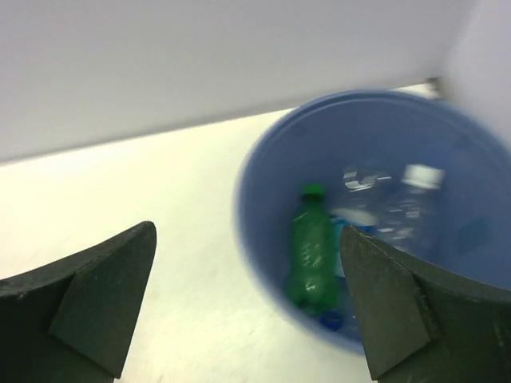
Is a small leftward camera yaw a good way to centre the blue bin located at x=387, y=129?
no

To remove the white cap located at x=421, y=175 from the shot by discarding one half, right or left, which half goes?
right

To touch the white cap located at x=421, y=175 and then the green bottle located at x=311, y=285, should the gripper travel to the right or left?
left

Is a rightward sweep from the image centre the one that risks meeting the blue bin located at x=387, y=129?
yes

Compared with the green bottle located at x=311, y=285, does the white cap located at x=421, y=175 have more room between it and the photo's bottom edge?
yes

